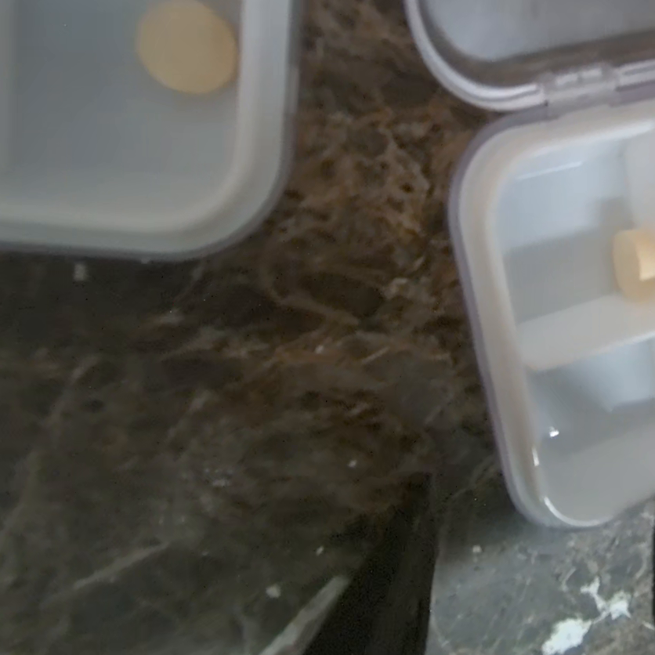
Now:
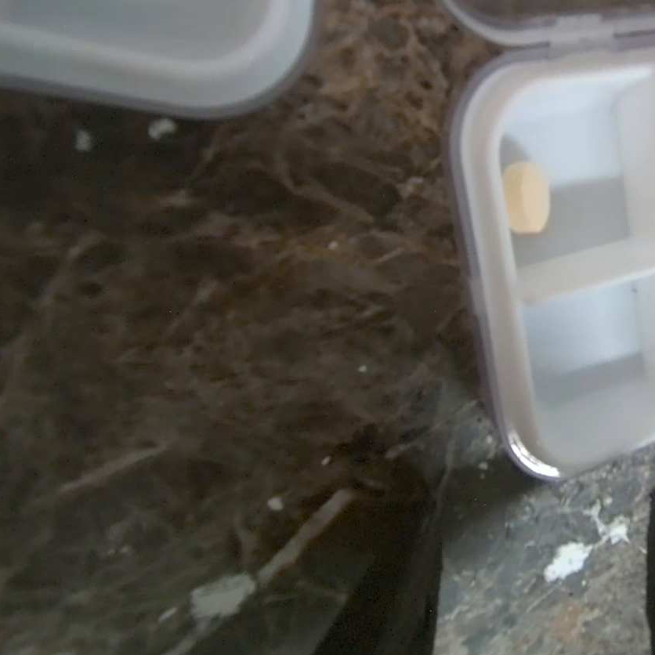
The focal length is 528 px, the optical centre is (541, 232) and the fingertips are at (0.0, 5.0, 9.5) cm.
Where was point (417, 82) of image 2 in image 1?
[397, 186]
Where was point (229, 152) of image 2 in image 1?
[216, 270]
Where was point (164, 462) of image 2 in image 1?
[167, 558]
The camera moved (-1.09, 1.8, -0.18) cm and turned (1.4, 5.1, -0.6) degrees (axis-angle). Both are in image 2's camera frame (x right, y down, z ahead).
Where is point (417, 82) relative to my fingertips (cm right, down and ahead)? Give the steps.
In image 1: (397, 186)
Lens distortion: small
With the camera's turn undone = (397, 186) rotated by (-1.4, -5.1, 0.6) degrees = (346, 196)
Disparity in y = 196 - 82 = 114 px
Pixels from centre = 196 - 232 = -36 px
Depth = (focal length * move down - pixels from centre * move ahead) / disparity = (528 * 1.8 - (-36) * (-0.18)) / 114 = (950.4 - 6.48) / 114 = 943.92 / 114 = 8.3 cm
Right of the camera ≈ -1.9 cm
Down from the camera ≈ -2.2 cm
Offset = (right, down, depth) - fingertips = (-1.9, -2.2, 8.3) - (0.0, 5.0, 9.5) = (-1.9, -7.2, -1.2) cm
Between the fingers? no
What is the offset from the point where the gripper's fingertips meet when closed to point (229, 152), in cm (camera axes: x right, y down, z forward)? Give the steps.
In image 1: (216, 270)
Lens distortion: small
With the camera's turn undone = (216, 270) rotated by (-1.4, -5.1, 0.6) degrees = (146, 282)
Disparity in y = 282 - 152 = 130 px
Pixels from centre = 282 - 232 = 50 px
Depth = (focal length * move down - pixels from centre * move ahead) / disparity = (528 * 1.8 - 50 * (-0.18)) / 130 = (950.4 - (-9)) / 130 = 959.4 / 130 = 7.4 cm
Right of the camera = (x - centre x) * depth / focal length = (229 - 541) * 7.4 / 528 = -4.4 cm
Down from the camera = (y - centre y) * depth / focal length = (152 - 232) * 7.4 / 528 = -1.1 cm
Offset = (right, down, depth) - fingertips = (-4.4, -1.1, 7.4) - (0.0, 5.0, 9.5) = (-4.4, -6.1, -2.1) cm
Between the fingers? no
